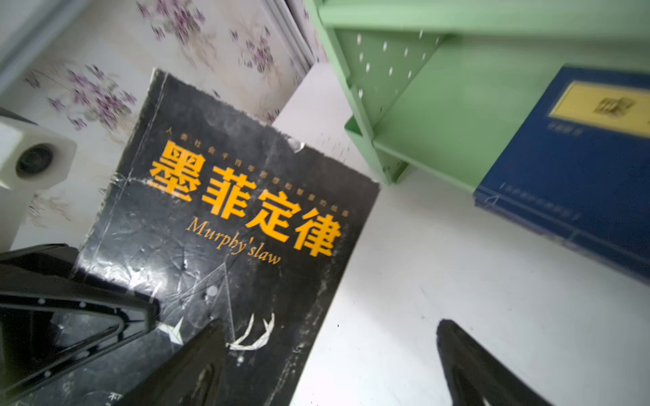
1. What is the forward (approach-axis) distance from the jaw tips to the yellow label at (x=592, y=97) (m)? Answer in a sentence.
The gripper's remaining advance to be level with the yellow label at (x=592, y=97) is 0.140m.
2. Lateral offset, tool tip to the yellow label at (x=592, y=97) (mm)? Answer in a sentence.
The lateral offset of the yellow label at (x=592, y=97) from the gripper fingertips is 214mm to the right.
